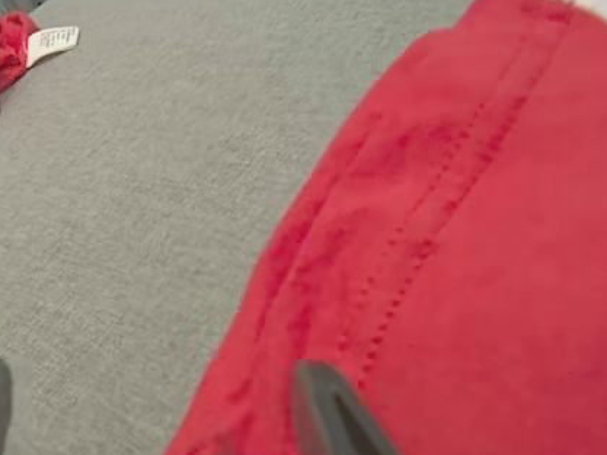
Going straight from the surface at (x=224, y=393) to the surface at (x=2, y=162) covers 0.25m.
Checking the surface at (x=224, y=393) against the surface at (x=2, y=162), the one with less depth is the surface at (x=224, y=393).
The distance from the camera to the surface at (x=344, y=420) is 0.09m.
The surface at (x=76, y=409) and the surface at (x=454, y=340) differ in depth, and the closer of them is the surface at (x=454, y=340).
